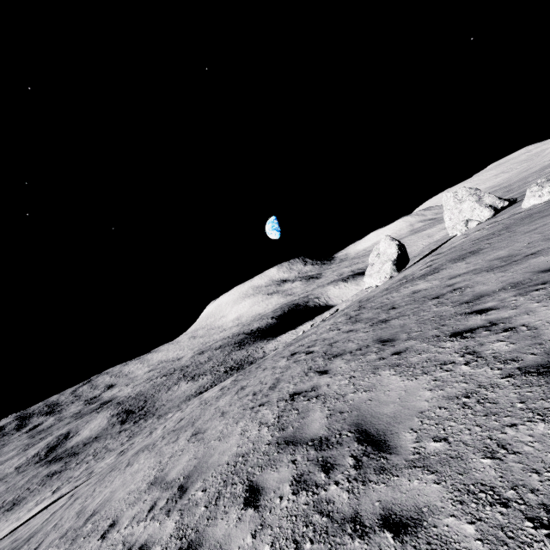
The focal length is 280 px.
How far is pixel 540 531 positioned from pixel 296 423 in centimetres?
408

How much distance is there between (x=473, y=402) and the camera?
3529 millimetres

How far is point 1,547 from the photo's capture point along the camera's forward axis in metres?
11.3

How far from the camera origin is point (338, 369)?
741 cm

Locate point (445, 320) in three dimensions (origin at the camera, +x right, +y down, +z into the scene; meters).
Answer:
(4.14, 1.12, 6.68)

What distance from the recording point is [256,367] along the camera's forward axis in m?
18.6

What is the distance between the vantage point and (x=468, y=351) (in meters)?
4.73

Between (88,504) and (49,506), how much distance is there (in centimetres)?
1499

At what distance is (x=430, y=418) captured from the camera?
3664mm

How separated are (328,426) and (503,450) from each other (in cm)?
266

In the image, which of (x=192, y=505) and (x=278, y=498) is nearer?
(x=278, y=498)

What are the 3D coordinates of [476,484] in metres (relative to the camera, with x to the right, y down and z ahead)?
(1.85, 1.92, 2.52)

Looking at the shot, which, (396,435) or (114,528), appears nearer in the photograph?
(396,435)

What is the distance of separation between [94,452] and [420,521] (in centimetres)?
6442

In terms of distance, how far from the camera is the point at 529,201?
60.0 ft

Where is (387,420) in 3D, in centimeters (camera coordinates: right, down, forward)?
(168, 218, 412)

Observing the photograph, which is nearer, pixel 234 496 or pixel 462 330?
pixel 234 496

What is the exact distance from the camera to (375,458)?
3.49 meters

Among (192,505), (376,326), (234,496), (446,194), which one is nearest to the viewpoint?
(234,496)

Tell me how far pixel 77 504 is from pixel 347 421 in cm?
1101

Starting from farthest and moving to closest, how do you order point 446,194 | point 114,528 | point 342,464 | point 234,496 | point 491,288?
point 446,194
point 491,288
point 114,528
point 234,496
point 342,464

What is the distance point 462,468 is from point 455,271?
10.7 meters

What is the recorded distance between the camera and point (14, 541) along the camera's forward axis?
427 inches
